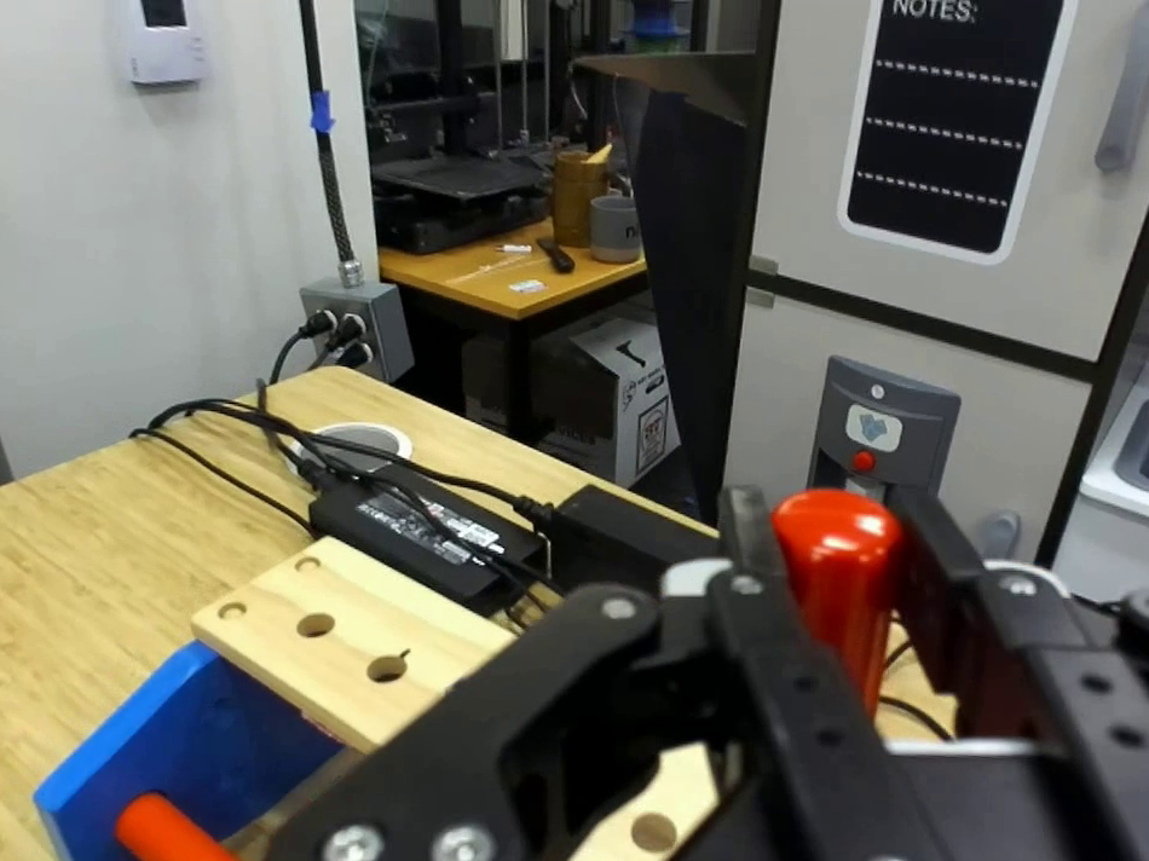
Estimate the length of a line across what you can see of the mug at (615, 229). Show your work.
True span ~ 10.4 cm
Endpoints: (614, 195), (616, 262)
Apparent span = sqrt((616 - 614)**2 + (262 - 195)**2) = 67 px
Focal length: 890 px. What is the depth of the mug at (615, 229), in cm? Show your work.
Distance = focal length * true span / apparent span = 890 * 10.4 / 67 = 138.1 cm
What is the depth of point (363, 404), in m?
0.74
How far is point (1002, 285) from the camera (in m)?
0.61
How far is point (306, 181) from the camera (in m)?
1.18
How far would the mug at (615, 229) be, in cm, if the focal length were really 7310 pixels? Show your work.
Distance = focal length * true span / apparent span = 7310 * 10.4 / 67 = 1134.7 cm
